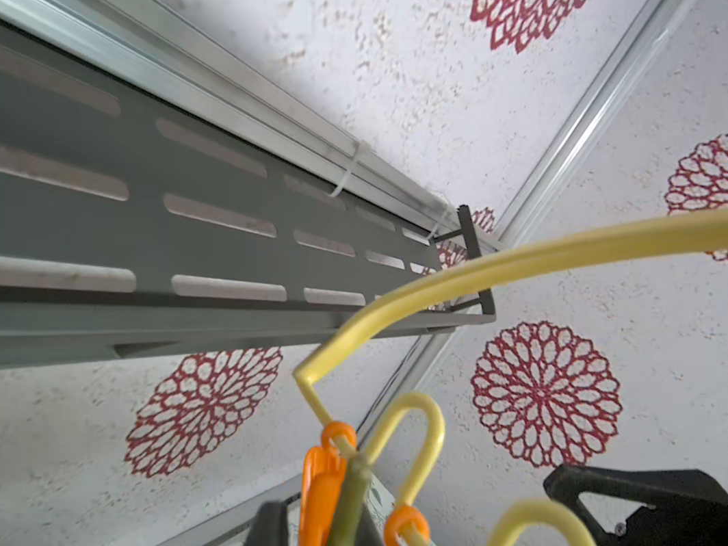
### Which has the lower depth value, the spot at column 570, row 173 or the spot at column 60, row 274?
spot at column 60, row 274

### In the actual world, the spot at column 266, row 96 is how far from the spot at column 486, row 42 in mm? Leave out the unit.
272

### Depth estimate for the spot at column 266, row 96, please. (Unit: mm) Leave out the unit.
222

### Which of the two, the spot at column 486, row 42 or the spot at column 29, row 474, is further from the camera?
spot at column 486, row 42

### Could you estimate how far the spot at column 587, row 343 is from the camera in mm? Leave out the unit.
728

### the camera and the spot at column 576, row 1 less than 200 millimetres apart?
no

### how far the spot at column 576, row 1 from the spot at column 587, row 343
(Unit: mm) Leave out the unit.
445

